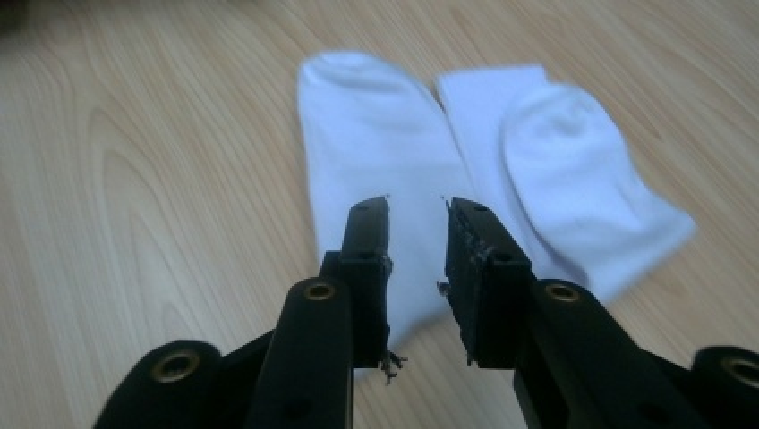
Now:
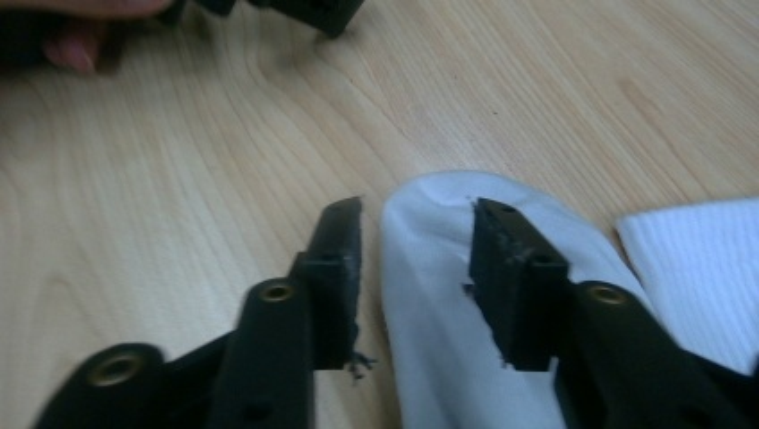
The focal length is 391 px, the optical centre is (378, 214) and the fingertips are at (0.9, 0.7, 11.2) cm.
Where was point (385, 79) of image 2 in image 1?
[305, 3]
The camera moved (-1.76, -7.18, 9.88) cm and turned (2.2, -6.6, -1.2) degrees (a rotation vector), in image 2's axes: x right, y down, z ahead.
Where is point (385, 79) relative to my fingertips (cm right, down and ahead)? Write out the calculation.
In image 1: (305, 3)
Lens distortion: small
With the camera's turn undone = (305, 3) rotated by (-2.2, 6.6, 1.2) degrees = (356, 24)
Shift in y = 24 - 79 = -55 px
Pixels from centre = 24 - 214 = -190 px
Depth = (focal length * move down - pixels from centre * move ahead) / shift = (391 * (-7.18) - (-190) * 9.88) / (-55) = (-2807.38 - (-1877.2)) / (-55) = -930.18 / (-55) = 16.9 cm
Right of the camera = (x - centre x) * depth / focal length = (385 - 378) * 16.9 / 391 = 0.3 cm
Down from the camera = (y - centre y) * depth / focal length = (79 - 214) * 16.9 / 391 = -5.8 cm
From the fingertips = (right, down, depth) - fingertips = (0.3, -5.8, 16.9) - (0.9, 0.7, 11.2) = (-0.6, -6.5, 5.7) cm
Between the fingers? no
